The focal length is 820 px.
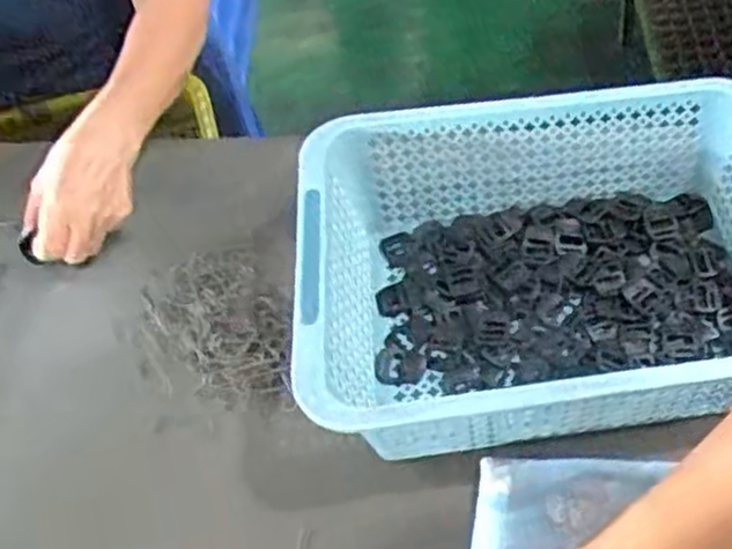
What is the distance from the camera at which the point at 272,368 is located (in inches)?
27.27

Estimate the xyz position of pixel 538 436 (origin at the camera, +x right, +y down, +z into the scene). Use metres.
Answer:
(0.130, 0.122, 0.604)

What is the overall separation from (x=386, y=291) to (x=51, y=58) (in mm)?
511

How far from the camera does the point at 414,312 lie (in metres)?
0.70

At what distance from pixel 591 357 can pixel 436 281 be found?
15.2 centimetres

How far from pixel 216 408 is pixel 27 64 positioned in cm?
52.8

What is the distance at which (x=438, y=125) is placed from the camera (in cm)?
69.3

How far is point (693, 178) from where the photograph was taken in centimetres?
72.7

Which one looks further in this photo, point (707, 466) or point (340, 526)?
point (340, 526)

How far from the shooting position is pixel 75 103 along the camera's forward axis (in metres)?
0.98

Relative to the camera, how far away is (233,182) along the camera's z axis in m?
0.91

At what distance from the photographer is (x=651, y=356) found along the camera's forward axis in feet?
2.08

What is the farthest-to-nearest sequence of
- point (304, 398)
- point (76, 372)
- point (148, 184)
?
1. point (148, 184)
2. point (76, 372)
3. point (304, 398)

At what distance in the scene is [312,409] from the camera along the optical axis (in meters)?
0.53

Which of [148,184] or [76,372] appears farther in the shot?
[148,184]

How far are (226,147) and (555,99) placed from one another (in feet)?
1.22

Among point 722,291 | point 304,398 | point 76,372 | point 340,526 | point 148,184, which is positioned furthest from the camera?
point 148,184

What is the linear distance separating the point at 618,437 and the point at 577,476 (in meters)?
0.06

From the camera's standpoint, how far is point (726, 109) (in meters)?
0.67

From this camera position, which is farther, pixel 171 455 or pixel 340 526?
pixel 171 455

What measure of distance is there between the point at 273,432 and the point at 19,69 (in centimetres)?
58.2

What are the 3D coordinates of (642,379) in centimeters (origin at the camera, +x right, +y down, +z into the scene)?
(17.7, 6.8, 50.3)

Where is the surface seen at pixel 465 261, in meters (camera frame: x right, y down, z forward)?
(0.088, -0.011, 0.718)
